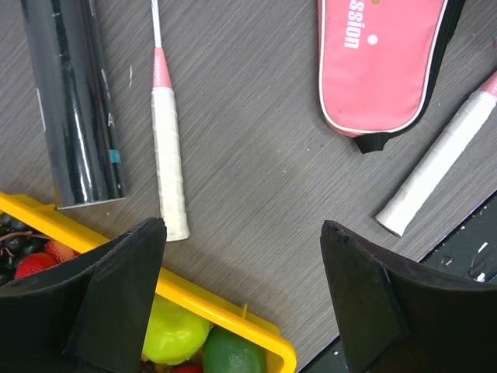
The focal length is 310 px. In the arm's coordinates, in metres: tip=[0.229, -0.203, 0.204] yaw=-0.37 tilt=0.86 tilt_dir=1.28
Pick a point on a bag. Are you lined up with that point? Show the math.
Bag: at (382, 47)
Spot straight below the gripper: (259, 200)
Offset right in the picture: about 0.123 m
Offset up in the picture: about 0.156 m
Picture right, in the arm's axes = (cos(yaw), sin(yaw)) = (cos(-0.37), sin(-0.37)) = (0.932, -0.362)
Picture up, in the arm's axes = (-sin(yaw), cos(yaw)) = (0.362, 0.932)
Move = offset right * picture right + offset up * picture up = 0.123 * (0.932, -0.362) + 0.156 * (0.362, 0.932) = (0.171, 0.101) m
Target = tip + move = (0.229, -0.203) + (0.171, 0.101) = (0.400, -0.102) m
Distance to move = sqrt(0.171^2 + 0.101^2) = 0.199 m
Lined up (within 0.02 m)? 0.199 >= 0.02, so no
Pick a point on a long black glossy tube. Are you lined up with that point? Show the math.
Long black glossy tube: at (60, 26)
Spot straight below the gripper: (259, 200)
Offset right in the picture: about -0.187 m
Offset up in the picture: about 0.166 m
Picture right, in the arm's axes = (cos(yaw), sin(yaw)) = (cos(-0.37), sin(-0.37)) = (0.932, -0.362)
Picture up, in the arm's axes = (-sin(yaw), cos(yaw)) = (0.362, 0.932)
Move = offset right * picture right + offset up * picture up = -0.187 * (0.932, -0.362) + 0.166 * (0.362, 0.932) = (-0.114, 0.222) m
Target = tip + move = (0.229, -0.203) + (-0.114, 0.222) = (0.115, 0.019) m
Distance to move = sqrt((-0.114)^2 + 0.222^2) = 0.250 m
Lined up (within 0.02 m)? 0.250 >= 0.02, so no
